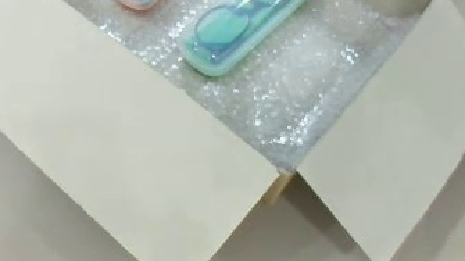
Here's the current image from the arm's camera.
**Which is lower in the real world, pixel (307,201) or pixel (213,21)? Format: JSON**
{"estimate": "pixel (307,201)"}

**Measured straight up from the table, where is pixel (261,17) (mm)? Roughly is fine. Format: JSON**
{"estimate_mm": 39}

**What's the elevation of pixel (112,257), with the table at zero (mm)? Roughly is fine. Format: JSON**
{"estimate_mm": 0}

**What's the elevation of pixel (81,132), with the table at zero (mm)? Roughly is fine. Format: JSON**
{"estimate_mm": 74}

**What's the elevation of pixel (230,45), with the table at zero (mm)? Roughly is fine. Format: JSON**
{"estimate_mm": 33}

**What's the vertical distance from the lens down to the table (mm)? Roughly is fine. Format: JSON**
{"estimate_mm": 460}

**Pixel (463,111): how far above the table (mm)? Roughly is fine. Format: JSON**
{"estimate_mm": 65}

